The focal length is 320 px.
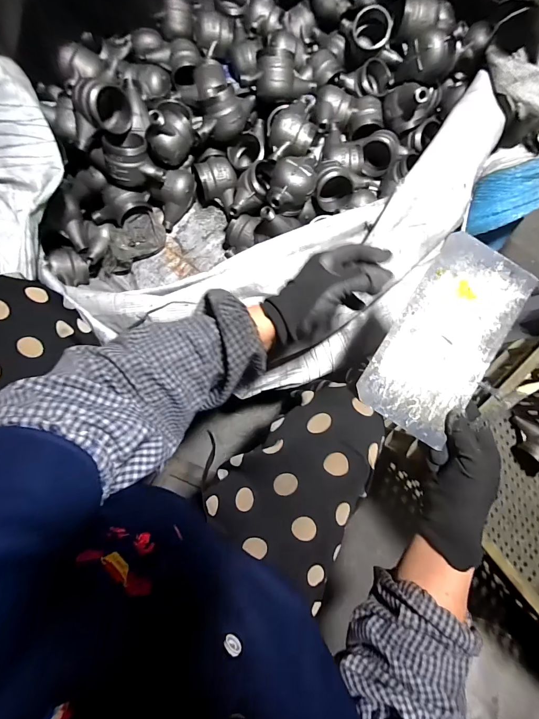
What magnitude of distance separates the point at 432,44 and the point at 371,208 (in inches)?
13.77

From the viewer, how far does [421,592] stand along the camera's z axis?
0.332 meters

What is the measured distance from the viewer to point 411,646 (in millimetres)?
329

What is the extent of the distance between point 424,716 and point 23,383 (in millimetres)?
418

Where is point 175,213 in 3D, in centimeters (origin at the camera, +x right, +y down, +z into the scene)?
(-20.9, -33.0, 70.0)

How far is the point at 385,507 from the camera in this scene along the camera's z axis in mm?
786

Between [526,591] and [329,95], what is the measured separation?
96.2 cm

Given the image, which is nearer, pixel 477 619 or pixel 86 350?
pixel 86 350

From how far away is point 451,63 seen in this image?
584 millimetres

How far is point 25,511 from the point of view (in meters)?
0.180

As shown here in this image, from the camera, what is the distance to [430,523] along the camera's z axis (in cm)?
35.8

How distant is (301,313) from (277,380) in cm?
29.3

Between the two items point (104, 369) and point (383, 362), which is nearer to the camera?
point (104, 369)

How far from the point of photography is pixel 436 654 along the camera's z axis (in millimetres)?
321

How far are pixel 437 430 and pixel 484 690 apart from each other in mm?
722

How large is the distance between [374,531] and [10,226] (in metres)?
0.942

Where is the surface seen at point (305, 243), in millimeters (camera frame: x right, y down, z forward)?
(60, -197, 524)

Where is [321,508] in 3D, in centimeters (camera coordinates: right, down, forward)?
(5.7, 15.7, 35.7)

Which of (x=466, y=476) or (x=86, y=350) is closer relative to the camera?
(x=86, y=350)

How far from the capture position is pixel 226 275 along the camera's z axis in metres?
0.519

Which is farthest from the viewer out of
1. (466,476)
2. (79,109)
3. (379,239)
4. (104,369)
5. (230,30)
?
(230,30)

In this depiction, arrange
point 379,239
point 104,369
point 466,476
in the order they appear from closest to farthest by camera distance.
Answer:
point 104,369
point 466,476
point 379,239

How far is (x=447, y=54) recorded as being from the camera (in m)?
0.569
